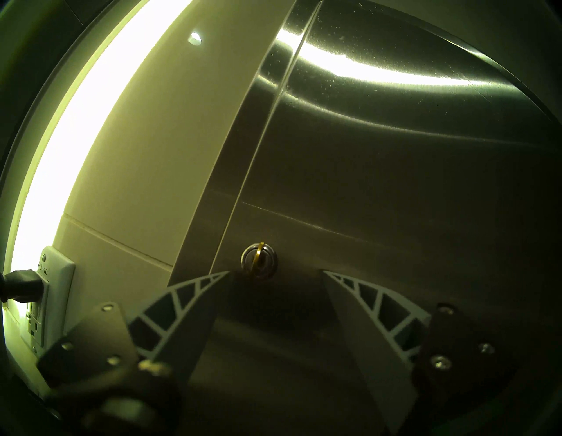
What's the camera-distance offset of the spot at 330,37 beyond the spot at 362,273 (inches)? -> That's about 1.4 inches.
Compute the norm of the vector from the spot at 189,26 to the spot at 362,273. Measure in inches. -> About 10.8 inches.
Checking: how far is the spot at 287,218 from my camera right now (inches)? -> Looks like 5.4 inches.
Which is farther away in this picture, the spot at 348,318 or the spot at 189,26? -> Farther: the spot at 189,26
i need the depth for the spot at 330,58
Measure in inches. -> 6.3 inches from the camera.
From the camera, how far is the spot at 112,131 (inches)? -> Close to 6.4 inches.
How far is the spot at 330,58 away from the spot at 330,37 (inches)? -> I'd say 1.0 inches.
